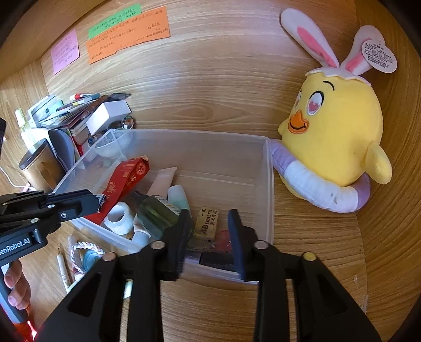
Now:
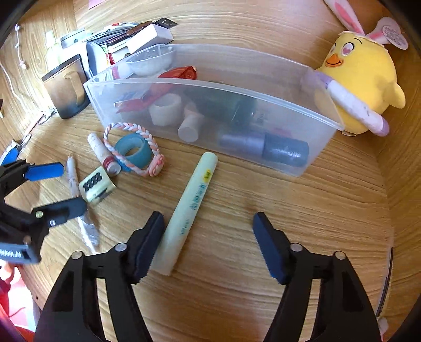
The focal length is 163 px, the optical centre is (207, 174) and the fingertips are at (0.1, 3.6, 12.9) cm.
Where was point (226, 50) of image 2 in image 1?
[173, 135]
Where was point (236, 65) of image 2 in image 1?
[187, 146]
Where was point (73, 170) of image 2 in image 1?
[63, 267]
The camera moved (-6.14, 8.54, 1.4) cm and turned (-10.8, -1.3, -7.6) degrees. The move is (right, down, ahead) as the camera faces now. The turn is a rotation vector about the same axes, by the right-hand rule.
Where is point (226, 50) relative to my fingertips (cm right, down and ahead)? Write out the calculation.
Match in image 1: (173, 135)
Lens distortion: too large to triangulate
Estimated depth ≈ 19.1 cm
Right of the camera ≈ 2.8 cm
Down from the camera ≈ -18.5 cm
Offset = (right, down, depth) − fingertips = (2.8, -18.5, 19.1) − (0.1, 3.6, 12.9) = (2.7, -22.1, 6.2) cm
Between the fingers? no
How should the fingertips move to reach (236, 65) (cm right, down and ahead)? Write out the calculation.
Match in image 1: (187, 146)
Lens distortion: too large to triangulate
Estimated depth ≈ 20.8 cm
Right of the camera ≈ 4.5 cm
Down from the camera ≈ -16.8 cm
Offset = (right, down, depth) − fingertips = (4.5, -16.8, 20.8) − (0.1, 3.6, 12.9) = (4.4, -20.4, 7.9) cm
Between the fingers? no
